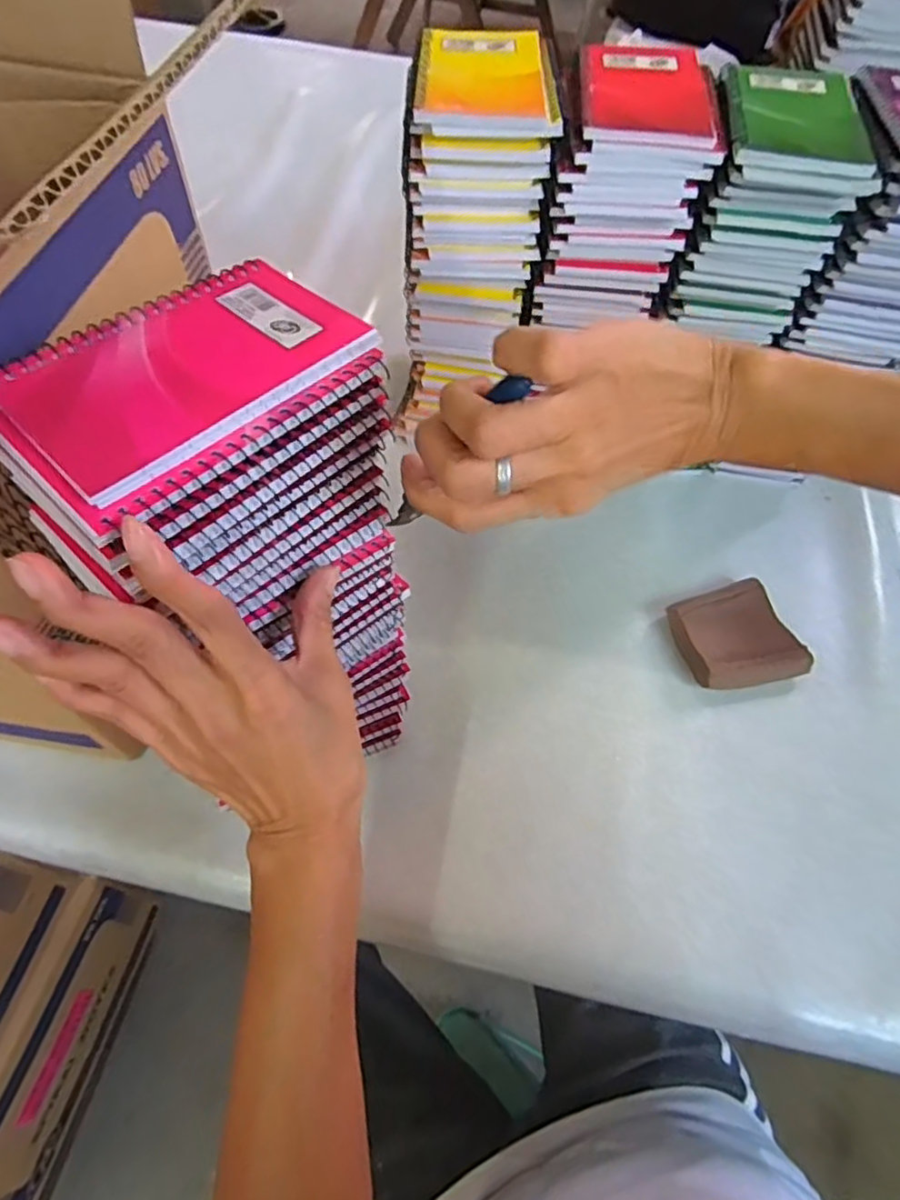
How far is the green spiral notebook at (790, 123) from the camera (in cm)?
41.8
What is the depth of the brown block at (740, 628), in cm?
51.4
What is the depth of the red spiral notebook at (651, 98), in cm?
42.3
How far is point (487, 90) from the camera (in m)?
0.415
